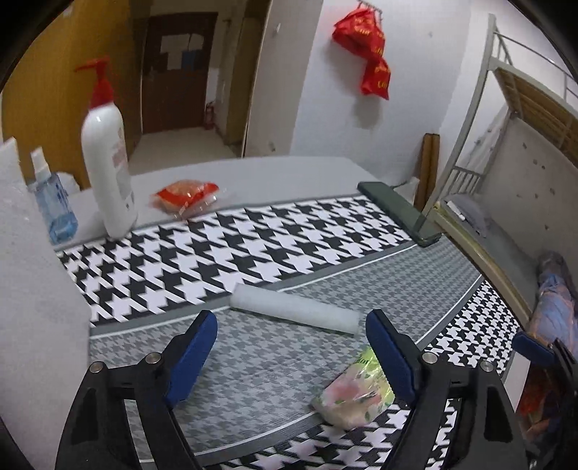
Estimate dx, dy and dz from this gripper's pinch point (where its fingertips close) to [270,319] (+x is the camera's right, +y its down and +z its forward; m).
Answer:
(-0.016, 0.019, 0.043)

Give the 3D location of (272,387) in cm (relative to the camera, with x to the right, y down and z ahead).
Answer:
(-1.2, 9.4, 13.4)

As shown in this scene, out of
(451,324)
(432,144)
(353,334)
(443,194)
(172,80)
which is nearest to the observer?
(353,334)

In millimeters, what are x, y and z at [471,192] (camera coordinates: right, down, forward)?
(1573, -514, 1404)

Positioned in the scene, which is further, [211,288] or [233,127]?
[233,127]

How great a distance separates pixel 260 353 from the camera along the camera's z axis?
0.151m

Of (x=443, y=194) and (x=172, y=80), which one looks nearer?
(x=443, y=194)

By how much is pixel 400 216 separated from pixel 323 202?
0.125 metres

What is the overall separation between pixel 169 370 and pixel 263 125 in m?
1.715

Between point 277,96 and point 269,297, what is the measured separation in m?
1.458

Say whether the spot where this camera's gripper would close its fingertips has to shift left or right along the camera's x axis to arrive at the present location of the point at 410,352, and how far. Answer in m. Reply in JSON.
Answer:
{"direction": "right", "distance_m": 0.048}

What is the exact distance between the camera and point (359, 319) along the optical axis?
0.187m

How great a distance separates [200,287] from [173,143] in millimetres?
2984

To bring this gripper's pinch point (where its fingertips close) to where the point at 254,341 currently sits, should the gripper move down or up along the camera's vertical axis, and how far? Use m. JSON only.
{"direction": "down", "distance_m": 0.033}

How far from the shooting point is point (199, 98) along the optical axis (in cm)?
263.3

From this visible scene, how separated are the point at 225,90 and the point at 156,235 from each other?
2.939 meters

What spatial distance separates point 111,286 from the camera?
0.158 m

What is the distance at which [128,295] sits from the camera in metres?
0.158

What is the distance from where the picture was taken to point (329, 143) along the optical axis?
1289mm

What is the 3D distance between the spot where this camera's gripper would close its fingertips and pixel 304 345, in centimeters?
5.0

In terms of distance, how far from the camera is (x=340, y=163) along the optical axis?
45.8 cm

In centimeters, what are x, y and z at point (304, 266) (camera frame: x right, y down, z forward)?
(1.4, 1.5, 22.3)

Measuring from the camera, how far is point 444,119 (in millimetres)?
1506

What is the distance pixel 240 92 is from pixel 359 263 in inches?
101.43

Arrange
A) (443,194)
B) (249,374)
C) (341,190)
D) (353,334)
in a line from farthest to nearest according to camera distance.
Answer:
(443,194), (341,190), (353,334), (249,374)

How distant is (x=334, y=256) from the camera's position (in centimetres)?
23.9

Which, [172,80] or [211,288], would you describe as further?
[172,80]
